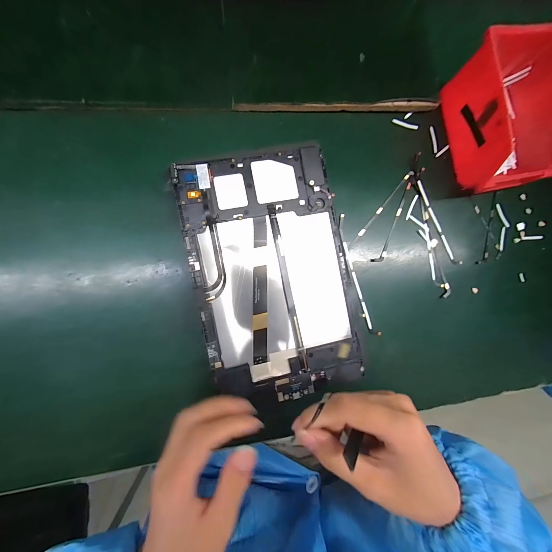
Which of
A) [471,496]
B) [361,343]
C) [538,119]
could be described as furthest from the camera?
[538,119]

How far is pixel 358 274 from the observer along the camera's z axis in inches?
11.26

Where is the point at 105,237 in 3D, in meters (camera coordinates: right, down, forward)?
(-0.176, -0.040, 0.259)

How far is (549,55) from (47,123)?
0.529 metres

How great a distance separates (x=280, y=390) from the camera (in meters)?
0.245

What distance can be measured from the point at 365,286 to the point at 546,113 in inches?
11.19

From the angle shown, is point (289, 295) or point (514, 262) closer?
point (289, 295)

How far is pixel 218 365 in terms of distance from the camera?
0.237m

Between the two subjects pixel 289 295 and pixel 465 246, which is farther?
pixel 465 246

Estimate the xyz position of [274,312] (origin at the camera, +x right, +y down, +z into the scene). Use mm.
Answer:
(-1, 36, 246)

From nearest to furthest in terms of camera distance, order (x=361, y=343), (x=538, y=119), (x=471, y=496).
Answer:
(x=471, y=496) < (x=361, y=343) < (x=538, y=119)

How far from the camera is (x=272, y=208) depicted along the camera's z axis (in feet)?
0.804

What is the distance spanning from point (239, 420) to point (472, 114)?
1.253 feet

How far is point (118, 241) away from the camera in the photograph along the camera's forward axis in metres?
0.263

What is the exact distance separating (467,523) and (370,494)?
0.066m

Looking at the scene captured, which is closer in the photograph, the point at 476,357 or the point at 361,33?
the point at 361,33

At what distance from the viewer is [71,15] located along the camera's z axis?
9.63 inches

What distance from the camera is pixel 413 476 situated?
0.150 m

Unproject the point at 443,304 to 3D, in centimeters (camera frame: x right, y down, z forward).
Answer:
(20.2, 3.4, 30.3)

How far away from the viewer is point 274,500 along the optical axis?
29.5 cm

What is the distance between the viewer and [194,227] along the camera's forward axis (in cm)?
23.5

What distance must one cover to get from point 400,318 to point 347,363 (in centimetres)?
9.6

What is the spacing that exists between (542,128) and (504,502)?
0.377 m
